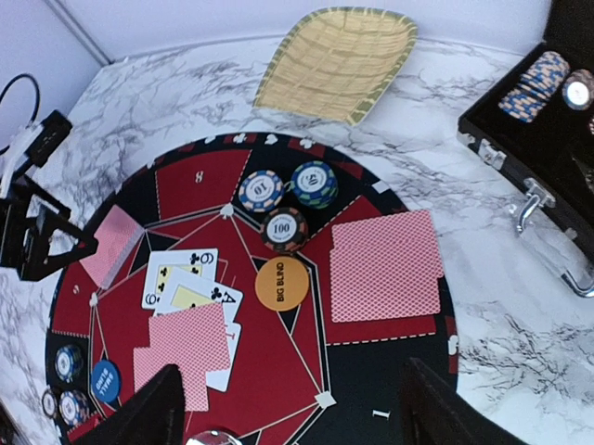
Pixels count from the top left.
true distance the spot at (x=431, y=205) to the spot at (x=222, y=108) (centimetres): 28.8
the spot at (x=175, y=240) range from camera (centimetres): 33.0
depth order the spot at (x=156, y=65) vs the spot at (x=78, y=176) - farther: spot at (x=156, y=65)
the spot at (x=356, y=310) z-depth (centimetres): 24.8
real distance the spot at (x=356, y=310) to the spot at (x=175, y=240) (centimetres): 20.1
